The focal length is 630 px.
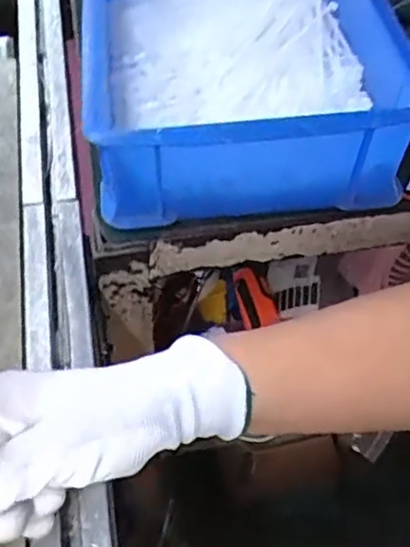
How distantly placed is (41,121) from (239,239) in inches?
7.91

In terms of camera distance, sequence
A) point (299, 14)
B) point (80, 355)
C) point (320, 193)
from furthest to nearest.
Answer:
1. point (299, 14)
2. point (320, 193)
3. point (80, 355)

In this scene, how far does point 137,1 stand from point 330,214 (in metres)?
0.26

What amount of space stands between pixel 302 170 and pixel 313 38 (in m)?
0.14

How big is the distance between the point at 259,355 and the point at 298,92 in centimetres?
20.9

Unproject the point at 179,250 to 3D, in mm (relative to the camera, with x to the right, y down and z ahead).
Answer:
(-17, -16, 427)

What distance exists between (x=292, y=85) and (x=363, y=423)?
23.8 cm

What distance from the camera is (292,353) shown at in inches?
13.05

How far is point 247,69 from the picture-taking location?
461 mm

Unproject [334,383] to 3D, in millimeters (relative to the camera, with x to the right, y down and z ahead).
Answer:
(68, 58, 339)

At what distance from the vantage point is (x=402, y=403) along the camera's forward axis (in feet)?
1.15

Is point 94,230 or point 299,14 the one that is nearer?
point 94,230

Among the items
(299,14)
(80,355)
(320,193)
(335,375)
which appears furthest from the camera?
(299,14)

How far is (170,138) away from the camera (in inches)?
13.83

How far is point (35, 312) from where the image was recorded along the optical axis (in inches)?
15.34

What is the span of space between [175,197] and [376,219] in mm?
143

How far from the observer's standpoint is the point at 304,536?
3.300 feet

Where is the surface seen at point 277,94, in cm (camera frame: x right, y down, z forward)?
(5.1, -12.6, 44.8)

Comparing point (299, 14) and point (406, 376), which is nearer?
point (406, 376)

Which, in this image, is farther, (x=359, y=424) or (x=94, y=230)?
(x=94, y=230)

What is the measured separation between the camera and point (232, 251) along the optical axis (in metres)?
0.44

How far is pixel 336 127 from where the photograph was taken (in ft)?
1.18

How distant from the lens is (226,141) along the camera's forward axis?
1.155 feet
